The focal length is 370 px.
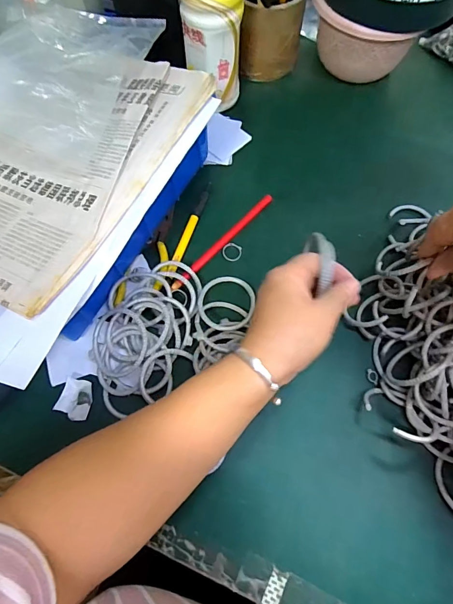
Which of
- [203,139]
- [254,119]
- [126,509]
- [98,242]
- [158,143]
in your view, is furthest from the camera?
[254,119]

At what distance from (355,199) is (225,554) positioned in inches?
15.29

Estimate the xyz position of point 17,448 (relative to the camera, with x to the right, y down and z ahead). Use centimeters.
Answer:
(-21.0, 14.6, 37.4)

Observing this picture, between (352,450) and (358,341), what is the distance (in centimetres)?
10.2

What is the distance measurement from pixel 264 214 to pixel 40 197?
9.10 inches

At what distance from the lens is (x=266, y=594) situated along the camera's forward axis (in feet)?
0.968

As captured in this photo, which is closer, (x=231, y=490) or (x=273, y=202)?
(x=231, y=490)

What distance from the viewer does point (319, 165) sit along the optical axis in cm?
45.9

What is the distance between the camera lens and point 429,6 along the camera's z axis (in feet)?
1.370

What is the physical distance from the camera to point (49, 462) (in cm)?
24.9

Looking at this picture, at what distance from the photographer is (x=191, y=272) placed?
394 mm

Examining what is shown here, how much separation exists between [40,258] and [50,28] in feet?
0.697

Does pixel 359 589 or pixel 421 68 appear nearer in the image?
pixel 359 589

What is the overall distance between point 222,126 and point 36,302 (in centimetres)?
33.0

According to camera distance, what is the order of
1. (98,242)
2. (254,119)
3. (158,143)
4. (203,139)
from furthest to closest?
(254,119) > (203,139) > (158,143) > (98,242)

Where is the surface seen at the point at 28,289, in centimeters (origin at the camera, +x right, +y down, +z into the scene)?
(-14.3, -0.9, 27.1)

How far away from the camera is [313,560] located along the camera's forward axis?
0.998ft

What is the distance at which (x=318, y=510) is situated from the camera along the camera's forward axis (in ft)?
1.045

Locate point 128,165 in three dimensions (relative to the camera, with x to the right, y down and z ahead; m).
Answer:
(-0.083, -0.115, 0.317)

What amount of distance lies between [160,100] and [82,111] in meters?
0.076

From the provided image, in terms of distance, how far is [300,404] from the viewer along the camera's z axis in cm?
34.6

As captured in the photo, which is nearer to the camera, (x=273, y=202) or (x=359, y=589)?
(x=359, y=589)

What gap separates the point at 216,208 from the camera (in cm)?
42.8
